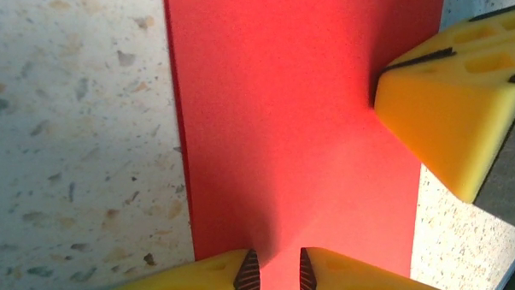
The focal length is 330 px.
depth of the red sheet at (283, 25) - 3 inches
